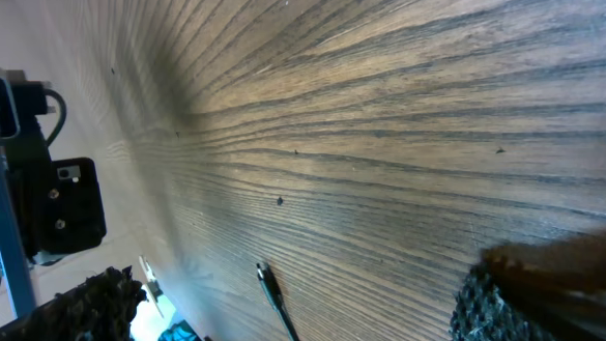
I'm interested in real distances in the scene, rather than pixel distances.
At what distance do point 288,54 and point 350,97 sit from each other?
0.030 m

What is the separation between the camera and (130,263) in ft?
3.026

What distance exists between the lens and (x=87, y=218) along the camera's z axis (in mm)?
244

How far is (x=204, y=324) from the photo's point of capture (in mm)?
522

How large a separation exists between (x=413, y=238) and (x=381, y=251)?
0.018 meters

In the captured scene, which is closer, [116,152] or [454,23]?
[454,23]

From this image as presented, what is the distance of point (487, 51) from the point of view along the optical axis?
72mm

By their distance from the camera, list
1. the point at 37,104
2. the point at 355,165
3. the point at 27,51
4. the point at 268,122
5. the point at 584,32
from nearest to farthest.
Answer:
the point at 584,32 → the point at 355,165 → the point at 268,122 → the point at 37,104 → the point at 27,51

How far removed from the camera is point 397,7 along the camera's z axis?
0.082 m

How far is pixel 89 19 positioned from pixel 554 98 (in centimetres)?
35.6

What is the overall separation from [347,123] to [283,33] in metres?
0.039

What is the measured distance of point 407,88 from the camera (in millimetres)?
89

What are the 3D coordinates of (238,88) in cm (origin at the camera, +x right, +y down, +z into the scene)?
(-3.0, -3.8, 15.4)

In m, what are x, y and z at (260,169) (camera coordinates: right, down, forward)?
(-0.021, -0.001, 0.170)

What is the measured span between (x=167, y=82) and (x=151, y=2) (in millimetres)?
48

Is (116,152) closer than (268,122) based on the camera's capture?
No

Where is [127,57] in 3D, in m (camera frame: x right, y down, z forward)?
(-0.136, -0.088, 0.258)

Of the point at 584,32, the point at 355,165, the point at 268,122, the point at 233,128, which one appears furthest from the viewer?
the point at 233,128

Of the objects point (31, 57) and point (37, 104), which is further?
point (31, 57)

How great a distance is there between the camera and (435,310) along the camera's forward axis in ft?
0.383

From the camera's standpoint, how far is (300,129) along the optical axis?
131 millimetres

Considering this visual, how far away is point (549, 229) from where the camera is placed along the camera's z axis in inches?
3.04

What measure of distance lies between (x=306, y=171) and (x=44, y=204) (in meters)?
0.190
